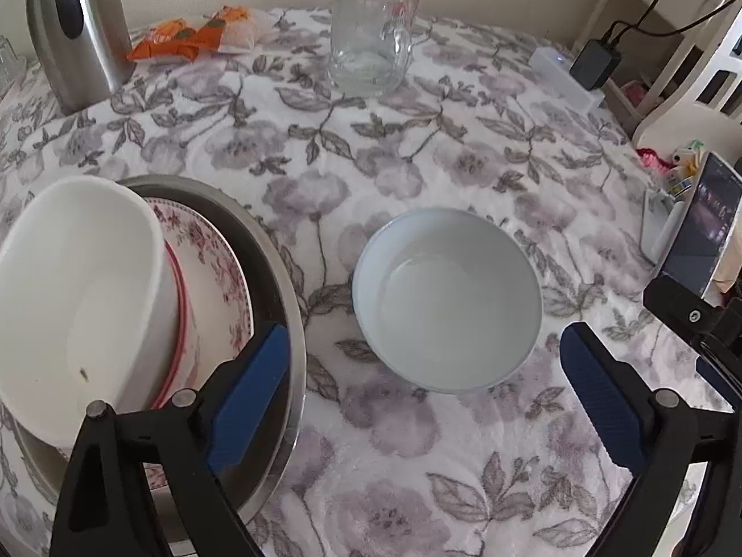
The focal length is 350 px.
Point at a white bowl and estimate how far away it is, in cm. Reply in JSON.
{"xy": [446, 293], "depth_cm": 22.9}
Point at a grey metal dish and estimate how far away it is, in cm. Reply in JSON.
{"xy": [247, 483], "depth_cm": 11.7}
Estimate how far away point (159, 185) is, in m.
0.184
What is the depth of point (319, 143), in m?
0.296
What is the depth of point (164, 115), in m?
0.270
